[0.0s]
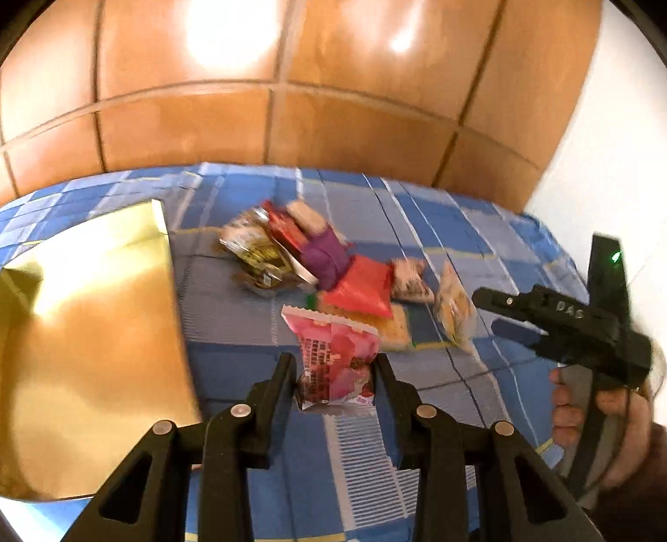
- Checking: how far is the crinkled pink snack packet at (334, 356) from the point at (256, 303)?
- 160 millimetres
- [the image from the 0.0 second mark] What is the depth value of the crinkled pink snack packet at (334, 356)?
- 103 millimetres
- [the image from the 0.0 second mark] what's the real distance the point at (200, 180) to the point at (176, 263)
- 195 millimetres
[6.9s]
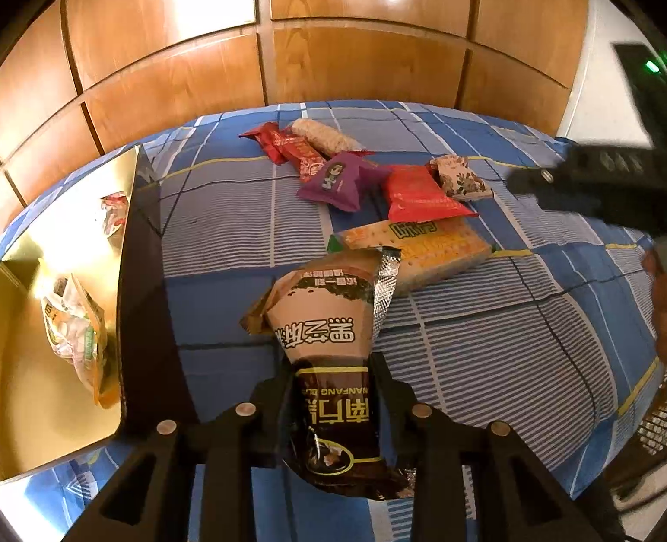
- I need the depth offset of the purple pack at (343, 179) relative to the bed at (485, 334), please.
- 51 millimetres
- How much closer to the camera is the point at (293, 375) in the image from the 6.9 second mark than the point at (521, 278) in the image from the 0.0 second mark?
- 308 millimetres
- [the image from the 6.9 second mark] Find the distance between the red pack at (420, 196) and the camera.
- 168 millimetres
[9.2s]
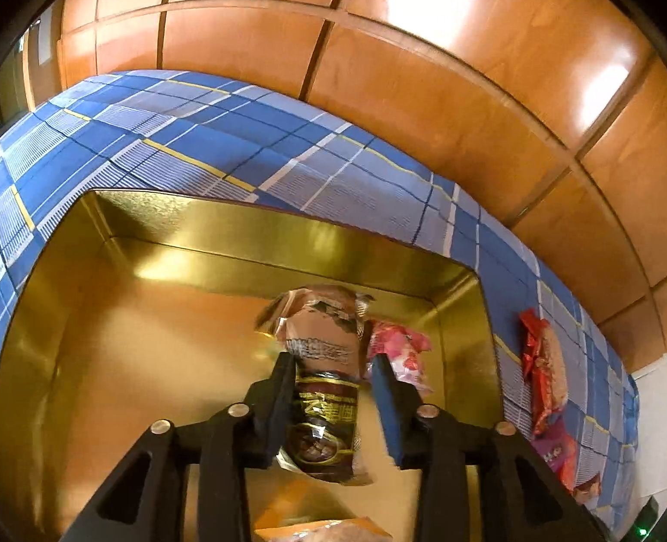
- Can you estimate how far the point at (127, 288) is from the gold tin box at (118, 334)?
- 32 millimetres
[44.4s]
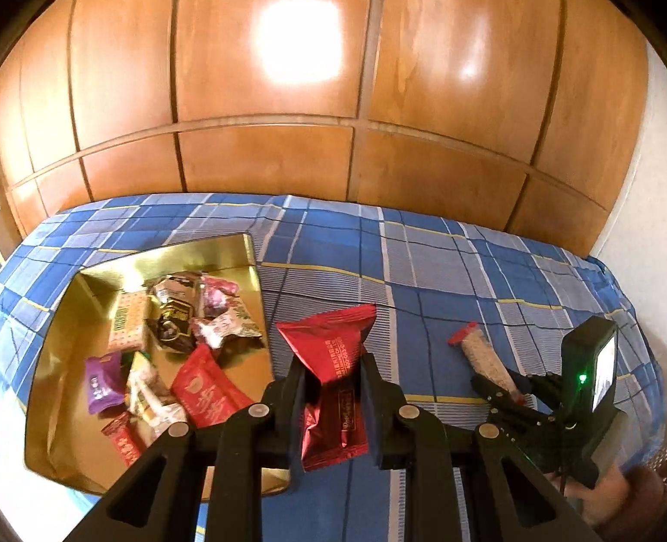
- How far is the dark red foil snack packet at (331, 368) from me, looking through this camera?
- 106 millimetres
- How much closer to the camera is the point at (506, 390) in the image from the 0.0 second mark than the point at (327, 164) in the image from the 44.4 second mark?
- 267 millimetres
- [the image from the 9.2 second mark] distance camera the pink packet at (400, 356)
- 136 millimetres
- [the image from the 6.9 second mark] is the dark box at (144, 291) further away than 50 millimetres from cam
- yep
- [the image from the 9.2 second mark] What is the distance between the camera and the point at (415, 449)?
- 61 millimetres
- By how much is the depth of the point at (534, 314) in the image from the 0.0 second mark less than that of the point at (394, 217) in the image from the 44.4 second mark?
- 331 millimetres
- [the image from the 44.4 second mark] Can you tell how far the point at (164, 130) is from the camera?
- 434 millimetres
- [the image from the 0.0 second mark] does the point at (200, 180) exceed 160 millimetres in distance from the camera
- yep
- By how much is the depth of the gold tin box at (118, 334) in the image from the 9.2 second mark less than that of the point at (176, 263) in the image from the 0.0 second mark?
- 133 millimetres
